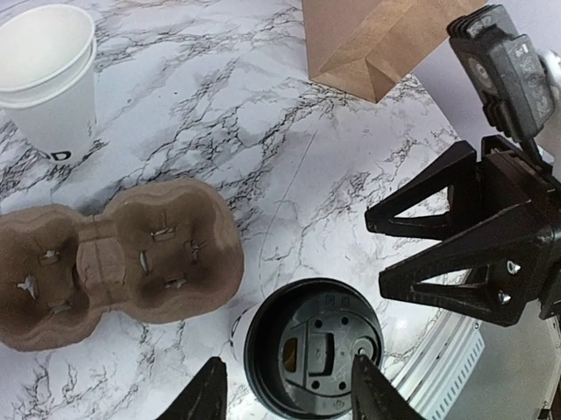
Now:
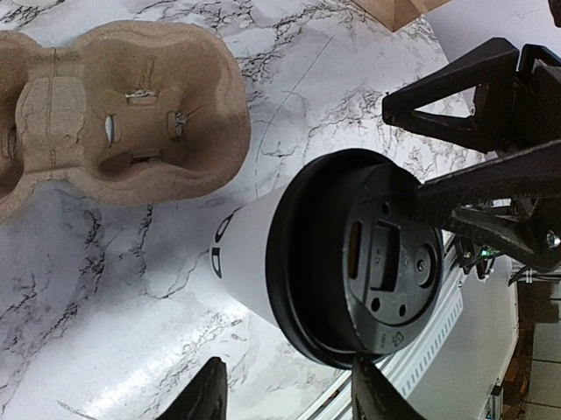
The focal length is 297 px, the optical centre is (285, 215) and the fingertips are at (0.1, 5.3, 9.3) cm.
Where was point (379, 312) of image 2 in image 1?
[319, 389]
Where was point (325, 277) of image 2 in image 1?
[274, 373]
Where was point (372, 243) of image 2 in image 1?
[308, 348]
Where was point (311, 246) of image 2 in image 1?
[266, 355]
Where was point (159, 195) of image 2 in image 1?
[184, 314]
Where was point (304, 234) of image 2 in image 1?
[263, 348]
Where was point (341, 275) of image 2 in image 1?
[279, 373]
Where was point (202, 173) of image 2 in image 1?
[213, 293]
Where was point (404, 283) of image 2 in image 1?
[341, 367]
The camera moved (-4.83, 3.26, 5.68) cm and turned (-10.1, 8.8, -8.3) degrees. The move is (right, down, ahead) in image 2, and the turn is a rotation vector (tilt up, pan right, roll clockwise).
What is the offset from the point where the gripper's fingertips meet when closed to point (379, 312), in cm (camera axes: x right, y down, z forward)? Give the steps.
Same point in image 1: (319, 389)
Lens distortion: noticeable, but triangulation still works here
Without the rotation = (319, 389) rotated by (10.1, -8.8, 8.3) degrees = (253, 324)
Parallax in x = 253 - 379 = -126 px
Pixels from centre = 253 - 285 = -32 px
Depth = (focal length · move right - pixels from centre · move ahead) / parallax = (297 · (-4.83) - (-32) · 5.68) / (-126) = (-1434.51 - (-181.76)) / (-126) = -1252.75 / (-126) = 9.9 cm
Right of the camera ≈ 3.3 cm
Down from the camera ≈ 3.5 cm
From the fingertips = (right, down, depth) - fingertips = (3.3, 3.5, 9.9) - (0.1, 5.3, 9.3) = (3.2, -1.8, 0.6) cm
Between the fingers? maybe
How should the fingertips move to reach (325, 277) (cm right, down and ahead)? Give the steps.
Same point in image 1: (274, 373)
Lens distortion: noticeable, but triangulation still works here
Without the rotation = (274, 373) rotated by (10.1, -8.8, 8.3) degrees = (212, 308)
Parallax in x = 212 - 325 = -113 px
Pixels from centre = 212 - 285 = -73 px
Depth = (focal length · move right - pixels from centre · move ahead) / parallax = (297 · (-4.83) - (-73) · 5.68) / (-113) = (-1434.51 - (-414.64)) / (-113) = -1019.87 / (-113) = 9.0 cm
Right of the camera = (x - centre x) · depth / focal length = (325 - 285) · 9.0 / 297 = 1.2 cm
Down from the camera = (y - centre y) · depth / focal length = (277 - 215) · 9.0 / 297 = 1.9 cm
From the fingertips = (right, down, depth) - fingertips = (1.2, 1.9, 9.0) - (0.1, 5.3, 9.3) = (1.1, -3.4, -0.3) cm
Between the fingers? no
